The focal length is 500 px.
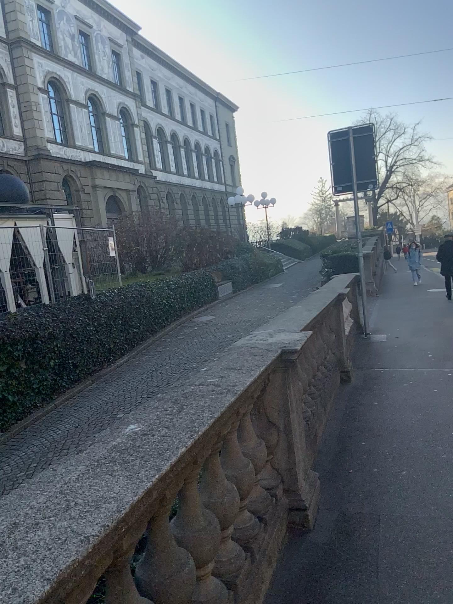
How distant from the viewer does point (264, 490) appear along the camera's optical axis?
2680mm

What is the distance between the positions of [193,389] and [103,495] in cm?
81

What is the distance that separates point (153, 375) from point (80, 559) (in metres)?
1.29

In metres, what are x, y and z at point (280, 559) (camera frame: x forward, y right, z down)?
(2.55, 0.28, 1.34)

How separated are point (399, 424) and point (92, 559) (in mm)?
3744

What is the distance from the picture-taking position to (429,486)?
3.19 metres

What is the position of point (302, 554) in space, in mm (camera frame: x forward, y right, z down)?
(2582, 396, 1339)

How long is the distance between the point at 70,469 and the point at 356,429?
3.42 m

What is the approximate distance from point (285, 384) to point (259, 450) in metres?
0.41

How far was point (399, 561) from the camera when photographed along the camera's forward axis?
2475 mm

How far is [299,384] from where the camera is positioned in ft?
11.8

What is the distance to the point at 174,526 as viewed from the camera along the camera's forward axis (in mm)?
1773

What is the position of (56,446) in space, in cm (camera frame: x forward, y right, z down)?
(145, -49, 44)

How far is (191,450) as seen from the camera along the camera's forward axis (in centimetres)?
149

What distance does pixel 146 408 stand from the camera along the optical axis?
1.71 m

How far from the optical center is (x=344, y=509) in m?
2.98

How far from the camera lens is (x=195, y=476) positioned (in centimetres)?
186
